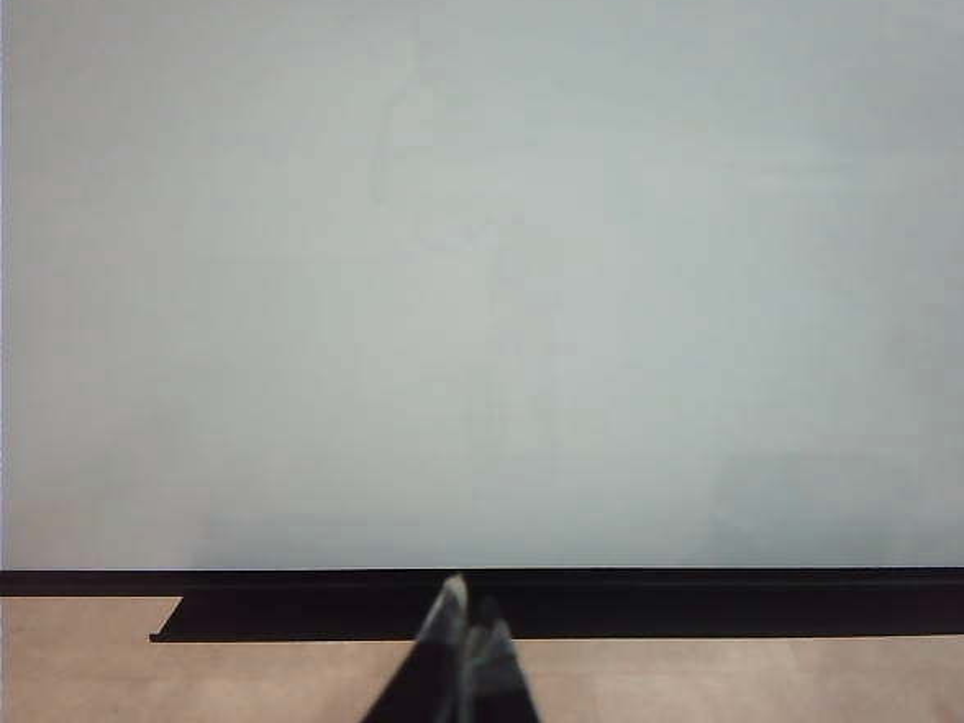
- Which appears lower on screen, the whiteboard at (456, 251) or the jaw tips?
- the jaw tips
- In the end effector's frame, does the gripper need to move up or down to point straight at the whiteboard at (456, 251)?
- down
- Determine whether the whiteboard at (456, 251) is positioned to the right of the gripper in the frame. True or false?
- false
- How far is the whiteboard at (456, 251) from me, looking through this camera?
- 13.6in
